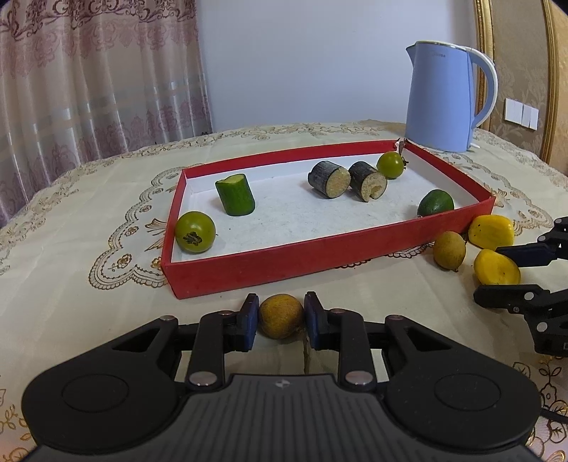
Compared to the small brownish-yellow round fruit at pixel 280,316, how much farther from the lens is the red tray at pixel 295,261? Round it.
5 cm
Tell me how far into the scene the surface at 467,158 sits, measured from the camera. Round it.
41 cm
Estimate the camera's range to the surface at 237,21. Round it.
93 cm
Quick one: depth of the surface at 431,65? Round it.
38 cm
